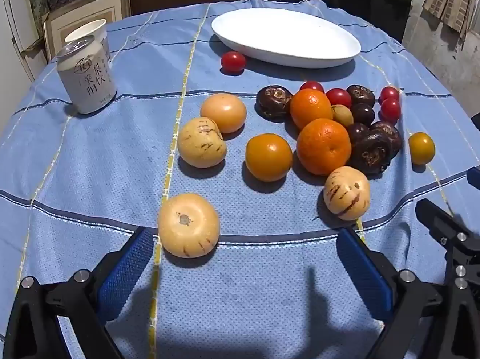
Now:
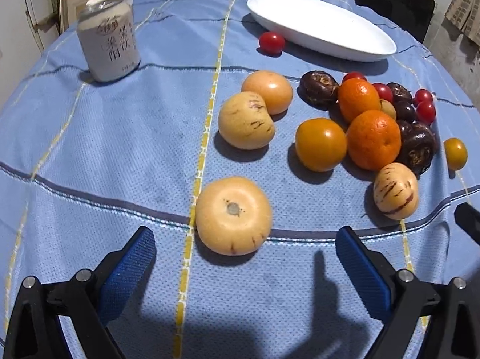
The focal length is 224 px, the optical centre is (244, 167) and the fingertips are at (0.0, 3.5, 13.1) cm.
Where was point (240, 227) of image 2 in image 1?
[189, 234]
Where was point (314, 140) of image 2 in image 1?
[259, 155]
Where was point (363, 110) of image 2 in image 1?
[311, 120]
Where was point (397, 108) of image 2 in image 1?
[355, 111]
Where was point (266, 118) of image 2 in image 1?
[214, 139]
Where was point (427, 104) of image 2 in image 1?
[391, 102]
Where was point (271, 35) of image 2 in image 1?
[232, 55]
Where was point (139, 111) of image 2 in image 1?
[116, 140]
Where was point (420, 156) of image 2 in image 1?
[376, 156]
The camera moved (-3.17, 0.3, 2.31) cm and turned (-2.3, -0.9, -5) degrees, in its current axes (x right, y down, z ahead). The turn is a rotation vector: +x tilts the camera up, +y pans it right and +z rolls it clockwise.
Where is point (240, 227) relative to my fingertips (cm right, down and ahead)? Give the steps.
Match in image 1: (189, 234)
Lens distortion: small
Corrected for the turn = (189, 234) rotated by (2.3, 0.9, 5) degrees = (188, 219)
Disparity in x = 188 - 240 = -52 px
Pixels from centre = 188 - 244 = -56 px
Depth = (focal length × move right - pixels from centre × move ahead) / disparity = (224 × (-3.17) - (-56) × 2.31) / (-52) = (-710.08 - (-129.36)) / (-52) = -580.72 / (-52) = 11.2 cm
Right of the camera = (x - centre x) × depth / focal length = (240 - 244) × 11.2 / 224 = -0.2 cm
Down from the camera = (y - centre y) × depth / focal length = (227 - 167) × 11.2 / 224 = 3.0 cm
From the fingertips = (right, down, depth) - fingertips = (-0.2, 3.0, 11.2) - (0.0, 3.5, 13.1) = (-0.2, -0.5, -1.9) cm
Would the fingertips close on that exact spot? yes
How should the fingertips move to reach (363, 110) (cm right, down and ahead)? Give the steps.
Match in image 1: (311, 120)
Lens distortion: too large to triangulate
Estimated depth ≈ 16.4 cm
Right of the camera ≈ 10.0 cm
Down from the camera ≈ -4.8 cm
From the fingertips = (right, down, depth) - fingertips = (10.0, -4.8, 16.4) - (0.0, 3.5, 13.1) = (10.0, -8.3, 3.3) cm
Would the fingertips close on that exact spot? no
